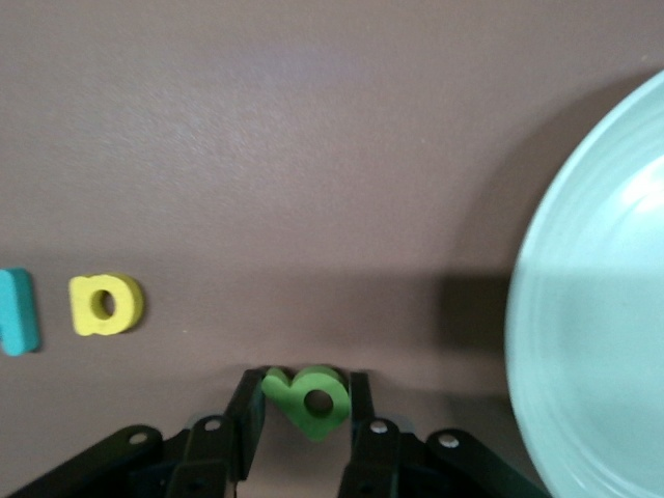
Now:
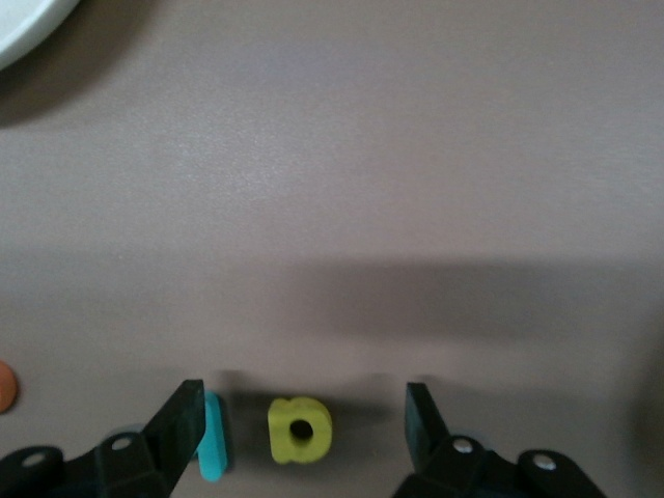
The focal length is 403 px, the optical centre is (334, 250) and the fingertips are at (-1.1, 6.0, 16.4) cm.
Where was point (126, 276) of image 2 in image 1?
out of view
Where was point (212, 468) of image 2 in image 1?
[12, 341]
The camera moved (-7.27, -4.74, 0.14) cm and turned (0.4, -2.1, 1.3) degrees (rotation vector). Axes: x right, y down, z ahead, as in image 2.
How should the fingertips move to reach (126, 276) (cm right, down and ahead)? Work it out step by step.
In image 1: out of view, so can't triangulate
Depth ≈ 16.7 cm
Right of the camera = (x - centre x) × depth / focal length = (126 - 334) × 16.7 / 403 = -8.6 cm
Down from the camera = (y - centre y) × depth / focal length = (276 - 250) × 16.7 / 403 = 1.1 cm
Offset = (right, down, depth) - fingertips = (-8.6, 1.1, 16.7) - (-1.1, 6.0, 16.4) = (-7.5, -4.9, 0.3) cm
Would the fingertips close on that exact spot? no
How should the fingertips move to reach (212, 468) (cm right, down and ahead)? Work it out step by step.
In image 1: (12, 341)
Lens distortion: small
With the camera's turn undone = (12, 341) rotated by (-0.4, 2.1, -1.3) degrees = (37, 348)
Shift in x = 37 - 212 = -175 px
Pixels from centre = 37 - 334 = -297 px
Depth = (focal length × move right - pixels from centre × move ahead) / shift = (403 × (-7.27) - (-297) × 0.14) / (-175) = (-2929.81 - (-41.58)) / (-175) = -2888.23 / (-175) = 16.5 cm
Right of the camera = (x - centre x) × depth / focal length = (212 - 334) × 16.5 / 403 = -5.0 cm
Down from the camera = (y - centre y) × depth / focal length = (468 - 250) × 16.5 / 403 = 8.9 cm
Offset = (right, down, depth) - fingertips = (-5.0, 8.9, 16.5) - (-1.1, 6.0, 16.4) = (-3.9, 2.9, 0.1) cm
Would the fingertips close on that exact spot? no
